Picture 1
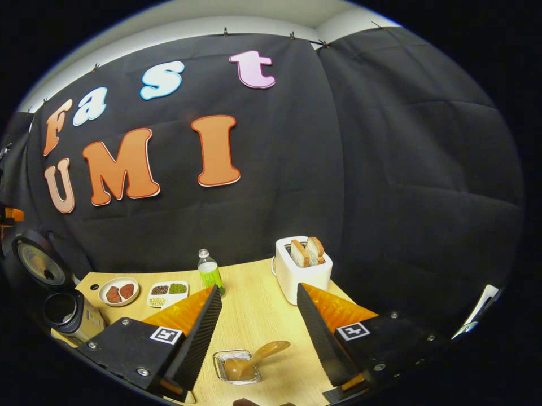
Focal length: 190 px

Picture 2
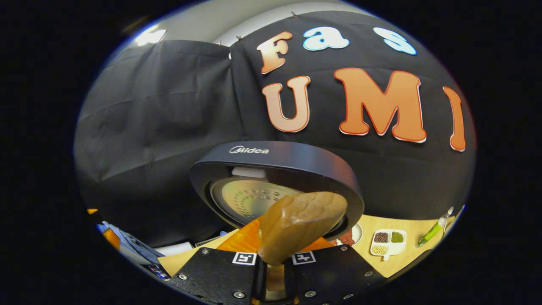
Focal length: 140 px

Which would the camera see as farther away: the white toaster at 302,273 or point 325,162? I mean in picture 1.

Point 325,162.

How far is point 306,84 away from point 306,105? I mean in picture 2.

10.8 cm.

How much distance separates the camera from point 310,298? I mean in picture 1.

11.5 cm.

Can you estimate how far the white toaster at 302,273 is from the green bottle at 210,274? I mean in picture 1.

26.7 cm.

